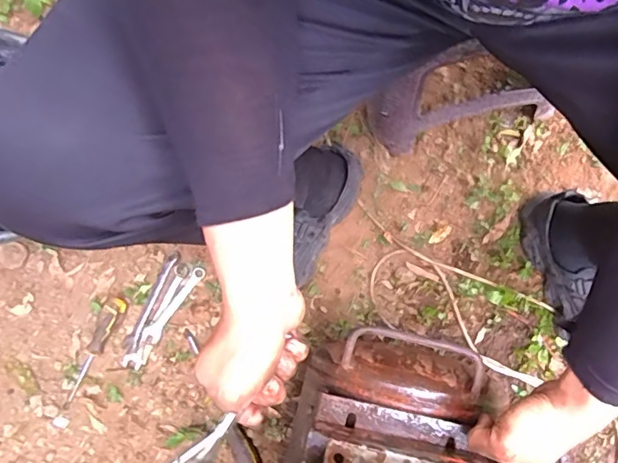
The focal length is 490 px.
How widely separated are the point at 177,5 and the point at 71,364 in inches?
26.87

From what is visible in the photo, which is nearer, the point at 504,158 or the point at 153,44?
the point at 153,44

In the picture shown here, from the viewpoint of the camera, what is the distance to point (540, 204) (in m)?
0.716

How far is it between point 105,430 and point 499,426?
0.646 m

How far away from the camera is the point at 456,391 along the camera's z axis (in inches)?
18.29

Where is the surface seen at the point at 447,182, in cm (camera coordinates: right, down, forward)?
(22.9, -8.0, 78.9)

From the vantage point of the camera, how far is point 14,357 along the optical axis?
83.5 centimetres

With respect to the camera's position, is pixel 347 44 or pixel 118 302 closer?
pixel 347 44

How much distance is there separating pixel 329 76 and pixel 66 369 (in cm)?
66.2

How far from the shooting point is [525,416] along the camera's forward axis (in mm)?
368

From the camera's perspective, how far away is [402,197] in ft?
2.633

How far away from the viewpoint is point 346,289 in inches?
30.99

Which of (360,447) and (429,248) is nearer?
(360,447)

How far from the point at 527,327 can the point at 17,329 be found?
0.800 m

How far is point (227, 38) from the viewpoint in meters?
0.320

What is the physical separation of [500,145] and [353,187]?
0.816ft

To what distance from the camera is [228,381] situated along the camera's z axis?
0.359 meters

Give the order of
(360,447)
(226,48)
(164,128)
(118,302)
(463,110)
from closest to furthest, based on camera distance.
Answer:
(226,48)
(164,128)
(360,447)
(463,110)
(118,302)

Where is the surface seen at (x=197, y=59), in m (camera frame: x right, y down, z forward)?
(-0.065, -0.103, 0.322)

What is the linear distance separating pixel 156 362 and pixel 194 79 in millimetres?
591

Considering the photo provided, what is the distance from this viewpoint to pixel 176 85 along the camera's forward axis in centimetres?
33.4

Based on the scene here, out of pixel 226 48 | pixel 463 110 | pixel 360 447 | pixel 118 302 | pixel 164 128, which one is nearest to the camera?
pixel 226 48

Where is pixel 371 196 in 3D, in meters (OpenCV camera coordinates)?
(0.106, -0.056, 0.809)
